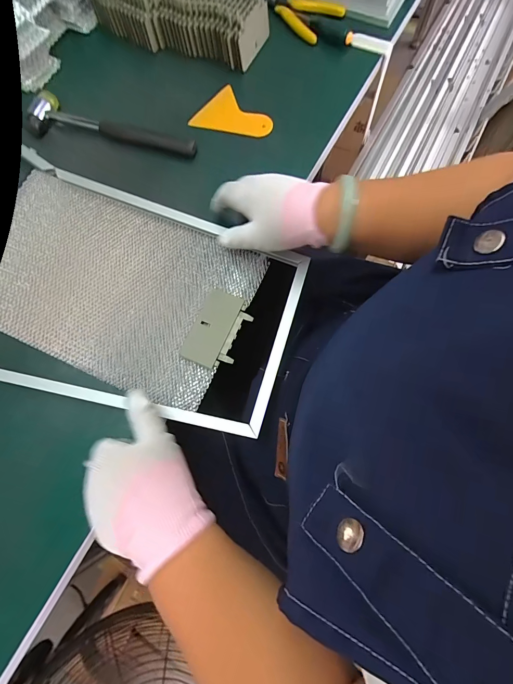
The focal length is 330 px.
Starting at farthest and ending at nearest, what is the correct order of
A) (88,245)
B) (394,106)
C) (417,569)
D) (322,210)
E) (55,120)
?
(394,106) > (55,120) > (88,245) > (322,210) > (417,569)

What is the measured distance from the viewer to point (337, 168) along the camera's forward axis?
4.408 feet

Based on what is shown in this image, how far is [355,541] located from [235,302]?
0.261 meters

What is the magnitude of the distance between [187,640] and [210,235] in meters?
0.368

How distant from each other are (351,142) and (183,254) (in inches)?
49.39

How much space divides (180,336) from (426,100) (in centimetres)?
68.0

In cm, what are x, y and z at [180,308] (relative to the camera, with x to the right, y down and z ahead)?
(-8.7, -3.8, 37.8)

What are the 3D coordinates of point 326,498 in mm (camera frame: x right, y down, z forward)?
(37, 82, 173)

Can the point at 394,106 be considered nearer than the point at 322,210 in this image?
No

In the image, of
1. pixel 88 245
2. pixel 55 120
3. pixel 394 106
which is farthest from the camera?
pixel 394 106

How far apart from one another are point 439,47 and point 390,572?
933 mm

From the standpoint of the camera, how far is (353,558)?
0.496 ft

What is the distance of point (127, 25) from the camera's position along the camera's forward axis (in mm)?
478

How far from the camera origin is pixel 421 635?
0.116 meters

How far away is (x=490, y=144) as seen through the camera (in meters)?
0.872

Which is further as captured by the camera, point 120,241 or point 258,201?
point 120,241

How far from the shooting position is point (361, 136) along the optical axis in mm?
1322

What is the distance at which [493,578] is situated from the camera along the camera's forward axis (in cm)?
12.0

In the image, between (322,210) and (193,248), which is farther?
(193,248)

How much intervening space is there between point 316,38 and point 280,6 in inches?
3.37

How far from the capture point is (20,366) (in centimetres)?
35.2

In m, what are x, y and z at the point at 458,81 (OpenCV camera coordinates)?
(0.403, -0.518, 0.659)

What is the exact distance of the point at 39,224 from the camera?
414 mm
